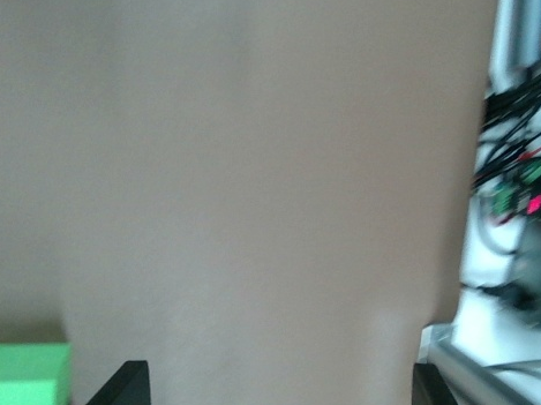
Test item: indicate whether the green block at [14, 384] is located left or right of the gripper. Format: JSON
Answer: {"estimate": "left"}
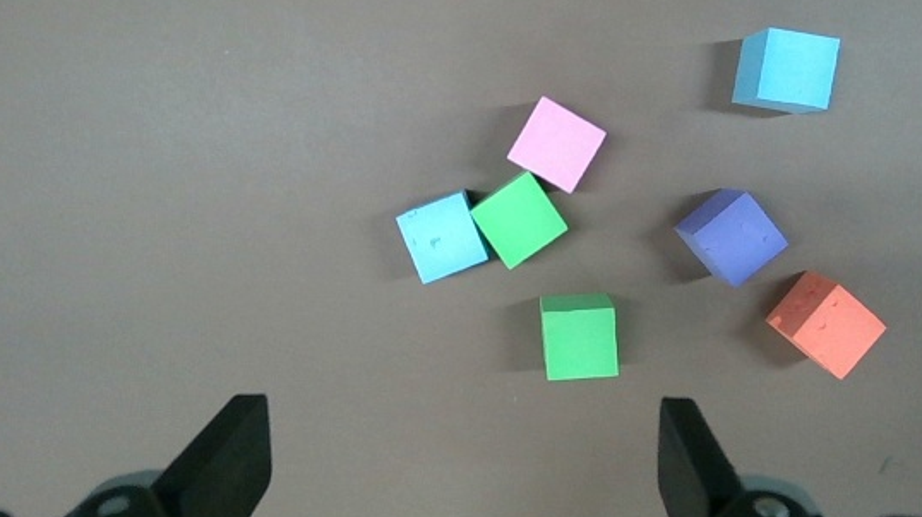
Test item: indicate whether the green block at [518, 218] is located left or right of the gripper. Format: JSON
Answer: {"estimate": "right"}
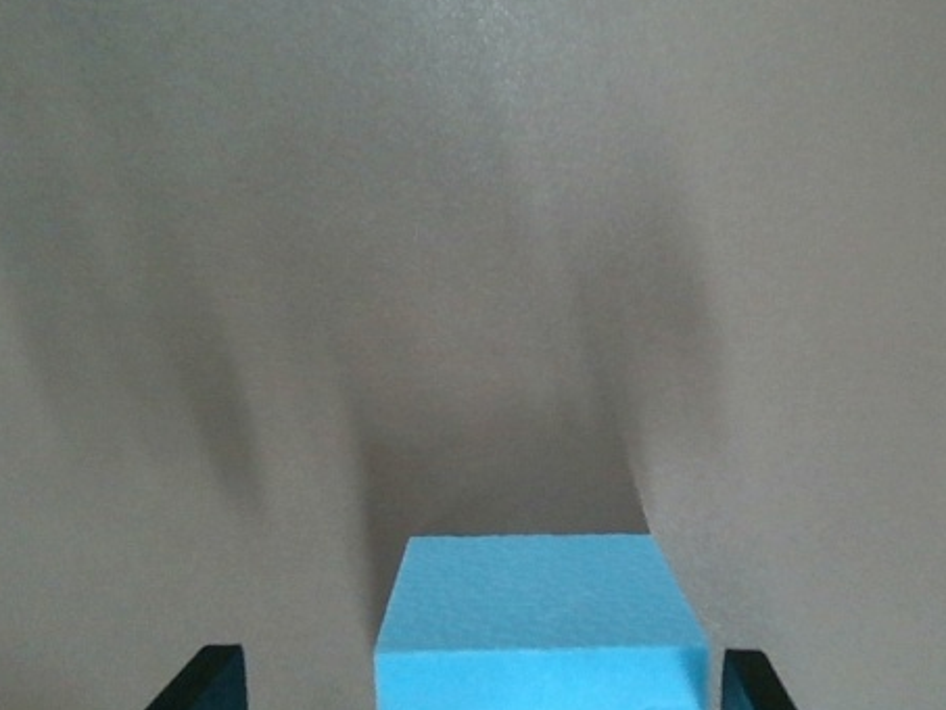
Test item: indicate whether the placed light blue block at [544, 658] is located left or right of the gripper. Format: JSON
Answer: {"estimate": "right"}
